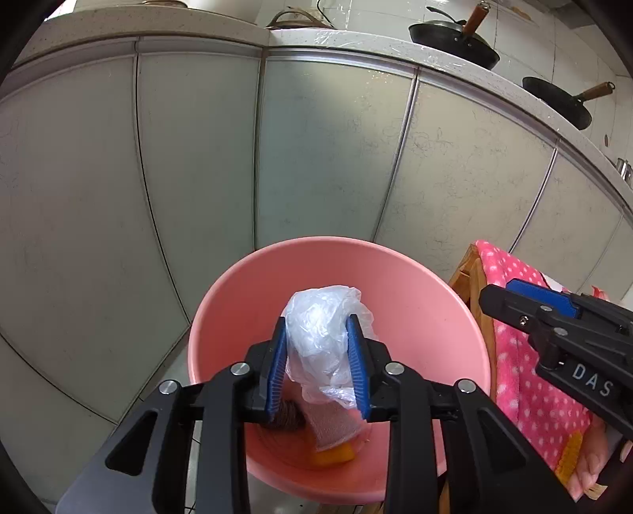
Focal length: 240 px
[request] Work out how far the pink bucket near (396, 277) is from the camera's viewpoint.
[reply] I'd estimate 24.1 cm.
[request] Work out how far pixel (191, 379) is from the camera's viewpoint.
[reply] I'd estimate 11.4 cm.
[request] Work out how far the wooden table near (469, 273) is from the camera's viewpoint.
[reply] I'd estimate 28.0 cm.
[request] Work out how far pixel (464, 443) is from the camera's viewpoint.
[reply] I'd estimate 4.4 cm.
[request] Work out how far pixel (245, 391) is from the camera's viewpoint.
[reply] I'd estimate 7.0 cm.
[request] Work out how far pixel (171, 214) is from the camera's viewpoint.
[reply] I'd estimate 41.7 cm.
